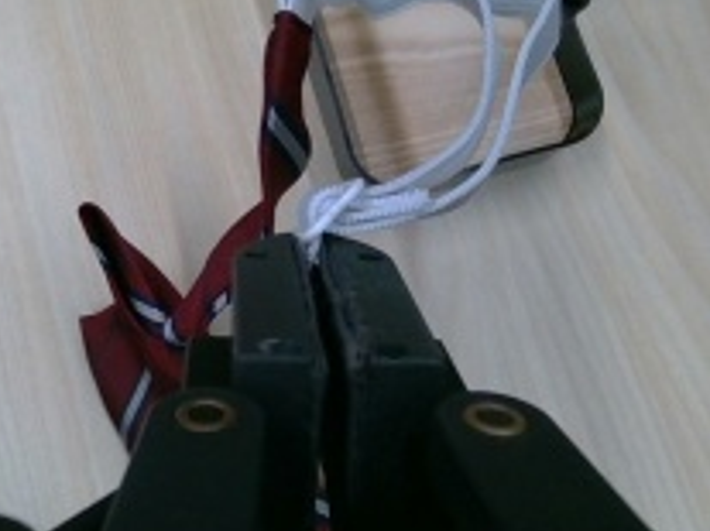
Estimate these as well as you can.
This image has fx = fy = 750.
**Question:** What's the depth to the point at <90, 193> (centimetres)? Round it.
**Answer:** 28 cm

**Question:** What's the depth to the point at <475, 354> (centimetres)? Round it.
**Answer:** 31 cm

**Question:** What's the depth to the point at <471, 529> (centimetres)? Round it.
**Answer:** 6 cm

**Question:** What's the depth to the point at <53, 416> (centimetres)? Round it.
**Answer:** 27 cm

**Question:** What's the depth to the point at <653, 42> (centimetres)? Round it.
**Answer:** 33 cm

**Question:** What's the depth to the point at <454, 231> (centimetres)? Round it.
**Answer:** 31 cm

